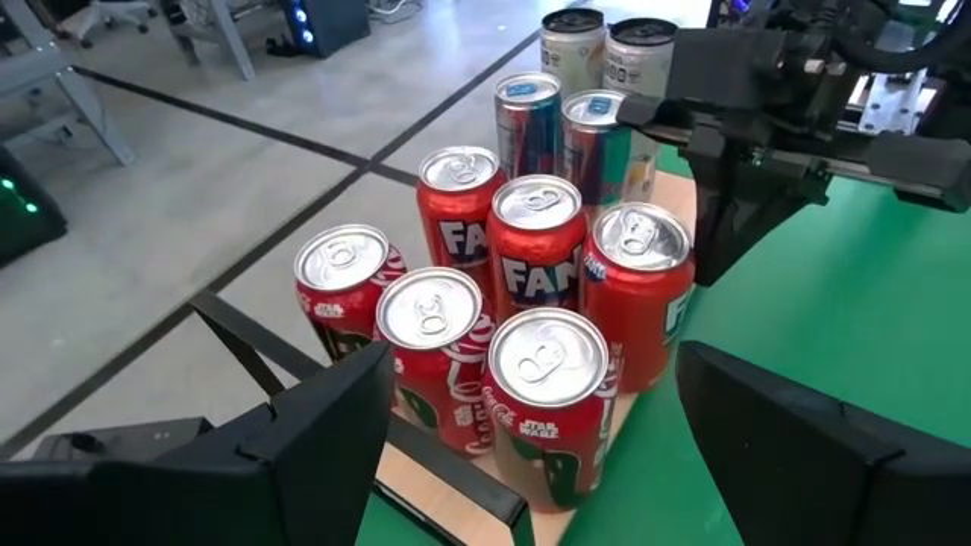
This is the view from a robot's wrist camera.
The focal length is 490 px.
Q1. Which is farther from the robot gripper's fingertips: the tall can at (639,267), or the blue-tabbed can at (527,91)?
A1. blue-tabbed can

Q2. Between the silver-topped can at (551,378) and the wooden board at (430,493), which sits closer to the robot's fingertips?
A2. silver-topped can

